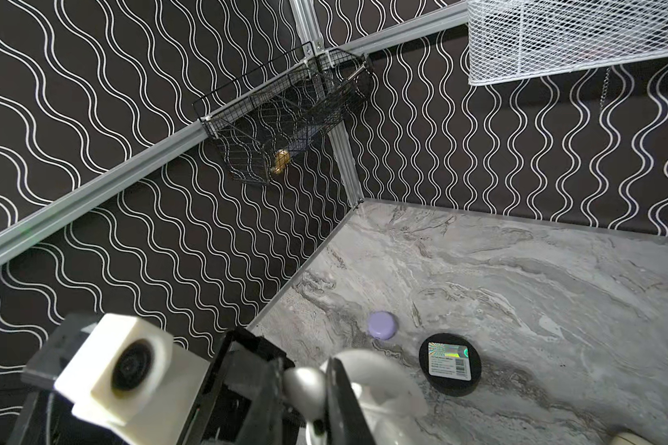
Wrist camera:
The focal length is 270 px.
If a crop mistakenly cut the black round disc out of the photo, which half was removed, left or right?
Right
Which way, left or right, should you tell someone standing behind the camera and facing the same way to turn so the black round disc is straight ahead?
Right
